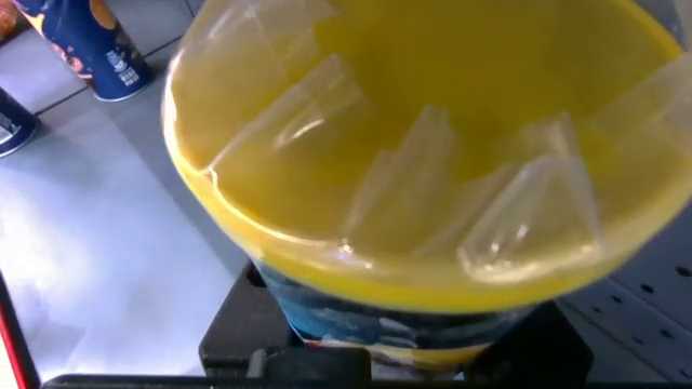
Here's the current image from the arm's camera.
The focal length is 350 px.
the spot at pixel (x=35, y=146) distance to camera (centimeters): 36
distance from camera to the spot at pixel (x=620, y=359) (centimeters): 22
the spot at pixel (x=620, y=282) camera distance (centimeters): 20
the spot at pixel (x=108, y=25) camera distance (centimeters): 33
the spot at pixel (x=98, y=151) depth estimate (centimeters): 35
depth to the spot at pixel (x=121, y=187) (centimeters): 33
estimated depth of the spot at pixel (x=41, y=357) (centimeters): 25
